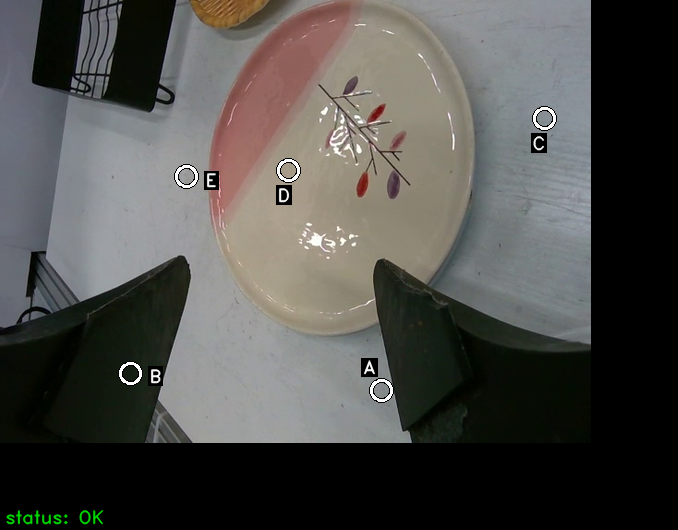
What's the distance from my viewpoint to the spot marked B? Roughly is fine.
about 0.10 m
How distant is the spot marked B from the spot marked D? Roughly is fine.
about 0.18 m
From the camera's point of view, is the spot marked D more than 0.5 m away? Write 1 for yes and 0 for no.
0
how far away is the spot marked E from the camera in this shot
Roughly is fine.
about 0.38 m
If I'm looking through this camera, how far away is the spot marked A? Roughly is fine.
about 0.22 m
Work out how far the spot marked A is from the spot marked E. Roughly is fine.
about 0.28 m
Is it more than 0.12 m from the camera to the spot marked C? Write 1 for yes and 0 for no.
1
